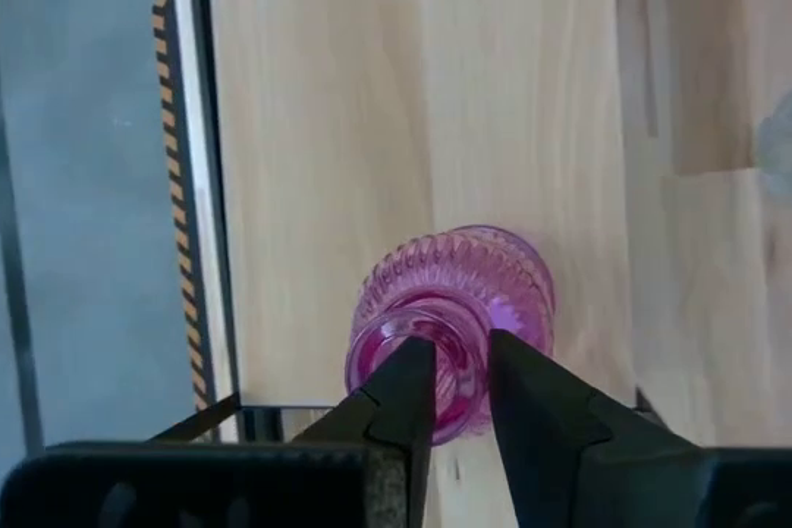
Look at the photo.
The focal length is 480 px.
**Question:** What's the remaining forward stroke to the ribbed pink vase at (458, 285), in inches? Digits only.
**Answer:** 0.6

